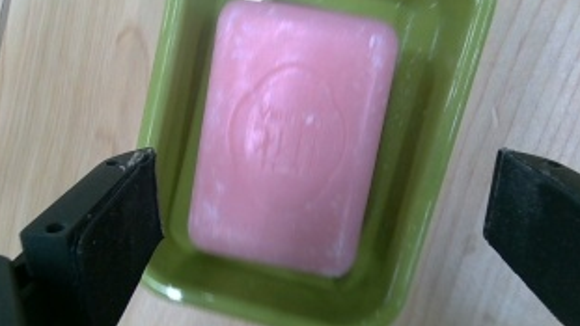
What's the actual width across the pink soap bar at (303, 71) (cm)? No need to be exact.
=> 5 cm.
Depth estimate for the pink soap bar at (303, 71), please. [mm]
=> 109 mm.
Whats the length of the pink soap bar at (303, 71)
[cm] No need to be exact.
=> 7 cm.
